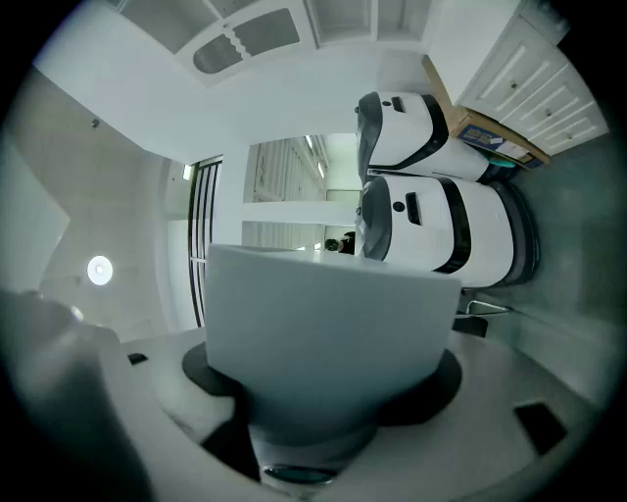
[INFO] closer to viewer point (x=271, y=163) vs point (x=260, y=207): point (x=260, y=207)
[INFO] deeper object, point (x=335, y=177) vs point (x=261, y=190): point (x=335, y=177)
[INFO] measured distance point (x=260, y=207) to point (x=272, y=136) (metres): 0.9
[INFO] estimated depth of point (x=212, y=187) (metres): 2.1
